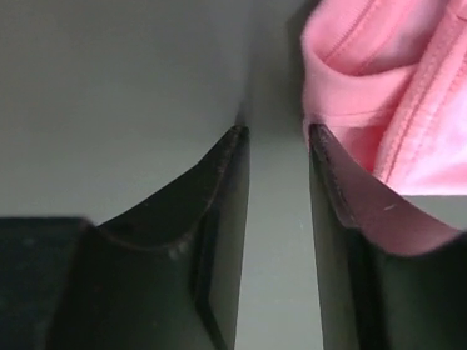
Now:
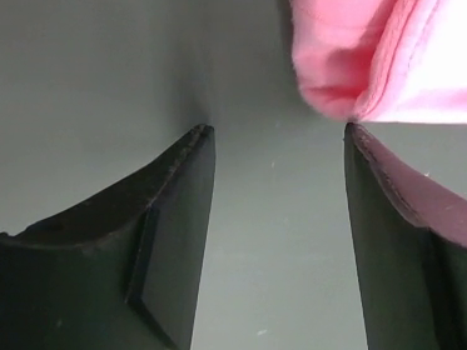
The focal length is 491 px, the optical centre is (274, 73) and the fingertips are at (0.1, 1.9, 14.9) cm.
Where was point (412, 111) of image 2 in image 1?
[425, 187]
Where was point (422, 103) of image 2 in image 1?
[437, 179]
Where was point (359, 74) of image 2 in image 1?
[369, 155]
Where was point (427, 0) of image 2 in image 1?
[434, 95]
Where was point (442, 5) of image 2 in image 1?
[451, 99]
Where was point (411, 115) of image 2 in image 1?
[424, 190]
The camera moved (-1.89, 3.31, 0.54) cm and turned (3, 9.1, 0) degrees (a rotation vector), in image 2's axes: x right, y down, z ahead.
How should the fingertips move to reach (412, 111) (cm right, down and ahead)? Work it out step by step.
Same point in image 1: (425, 187)
Lens distortion: small
Without the rotation = (425, 187) rotated by (-3, -9.1, 0) degrees = (344, 210)
Shift in y = 210 - 111 = 99 px
Pixels from centre = 210 - 73 = 137 px
Depth = (focal length * move down - pixels from centre * move ahead) / shift = (491 * 3.31 - 137 * 0.54) / 99 = (1625.21 - 73.98) / 99 = 1551.23 / 99 = 15.7 cm
Right of the camera = (x - centre x) * depth / focal length = (412 - 274) * 15.7 / 491 = 4.4 cm
Down from the camera = (y - centre y) * depth / focal length = (111 - 73) * 15.7 / 491 = 1.2 cm
Offset = (right, down, depth) - fingertips = (4.4, 1.2, 15.7) - (0.1, 1.9, 14.9) = (4.3, -0.7, 0.8) cm
Between the fingers? maybe
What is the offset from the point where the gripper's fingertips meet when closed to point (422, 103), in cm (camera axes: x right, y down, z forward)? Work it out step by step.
Same point in image 1: (437, 179)
Lens distortion: small
Without the rotation = (437, 179) rotated by (-3, -9.1, 0) degrees = (356, 202)
Shift in y = 202 - 103 = 99 px
Pixels from centre = 202 - 73 = 129 px
Depth = (focal length * move down - pixels from centre * move ahead) / shift = (491 * 3.31 - 129 * 0.54) / 99 = (1625.21 - 69.66) / 99 = 1555.55 / 99 = 15.7 cm
Right of the camera = (x - centre x) * depth / focal length = (422 - 274) * 15.7 / 491 = 4.7 cm
Down from the camera = (y - centre y) * depth / focal length = (103 - 73) * 15.7 / 491 = 1.0 cm
Offset = (right, down, depth) - fingertips = (4.7, 1.0, 15.7) - (0.1, 1.9, 14.9) = (4.6, -0.9, 0.8) cm
Between the fingers? maybe
